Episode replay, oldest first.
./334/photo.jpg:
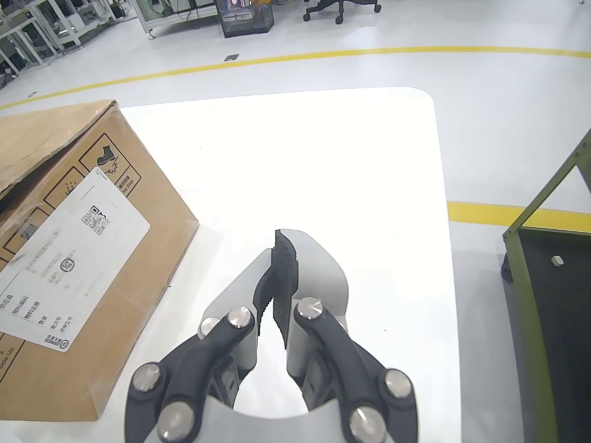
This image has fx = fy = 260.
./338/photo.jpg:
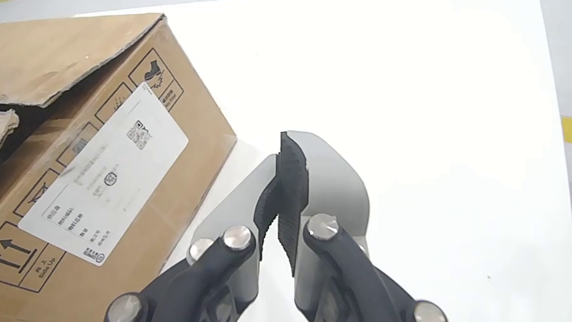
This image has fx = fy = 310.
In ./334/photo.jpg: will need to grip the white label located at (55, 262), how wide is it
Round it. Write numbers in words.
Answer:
seven centimetres
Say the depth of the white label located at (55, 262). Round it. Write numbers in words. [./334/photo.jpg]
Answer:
eighteen centimetres
